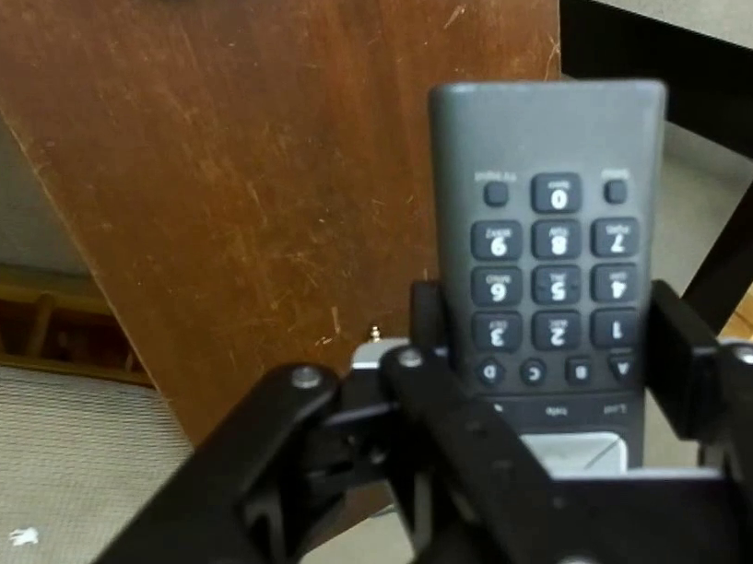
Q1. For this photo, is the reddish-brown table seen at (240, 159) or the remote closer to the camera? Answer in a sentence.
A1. The remote sits closer.

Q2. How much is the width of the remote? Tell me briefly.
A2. 1.8 in

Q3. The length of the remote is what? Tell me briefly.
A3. Somewhere around 3.2 in.

